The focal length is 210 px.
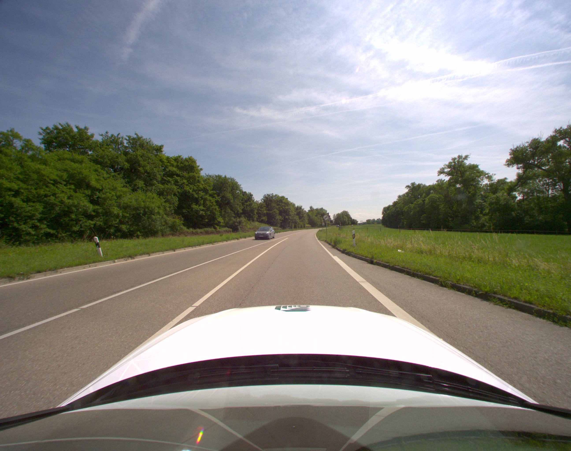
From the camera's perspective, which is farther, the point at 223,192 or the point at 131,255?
the point at 223,192

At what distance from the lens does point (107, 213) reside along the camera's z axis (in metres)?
16.4

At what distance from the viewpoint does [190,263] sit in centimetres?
904

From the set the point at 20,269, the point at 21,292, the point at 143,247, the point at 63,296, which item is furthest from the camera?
the point at 143,247

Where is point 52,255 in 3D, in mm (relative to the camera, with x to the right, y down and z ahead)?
(-9765, 1293, 8797)

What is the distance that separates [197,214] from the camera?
1205 inches

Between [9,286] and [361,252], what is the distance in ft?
38.6

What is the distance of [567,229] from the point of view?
57.8 m

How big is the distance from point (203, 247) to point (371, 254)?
12.4 metres

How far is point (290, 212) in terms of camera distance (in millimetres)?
74614

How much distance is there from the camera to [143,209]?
18900mm

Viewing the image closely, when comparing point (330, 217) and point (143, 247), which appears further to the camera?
point (330, 217)

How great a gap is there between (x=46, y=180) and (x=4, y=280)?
10.5m

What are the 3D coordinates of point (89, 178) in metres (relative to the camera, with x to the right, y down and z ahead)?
(-14.69, -3.31, 15.70)

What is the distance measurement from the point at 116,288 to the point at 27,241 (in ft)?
39.3

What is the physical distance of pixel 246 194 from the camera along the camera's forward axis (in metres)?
57.3

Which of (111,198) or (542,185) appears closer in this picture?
(111,198)

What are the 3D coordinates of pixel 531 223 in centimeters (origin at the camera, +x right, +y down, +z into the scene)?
(7124, -29, 6299)

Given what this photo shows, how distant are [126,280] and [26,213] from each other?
11516mm

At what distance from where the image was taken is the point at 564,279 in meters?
4.00

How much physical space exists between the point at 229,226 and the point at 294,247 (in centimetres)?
2806

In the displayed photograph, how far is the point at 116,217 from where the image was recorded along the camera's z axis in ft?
55.0

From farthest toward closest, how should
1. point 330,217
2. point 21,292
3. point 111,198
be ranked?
point 330,217, point 111,198, point 21,292
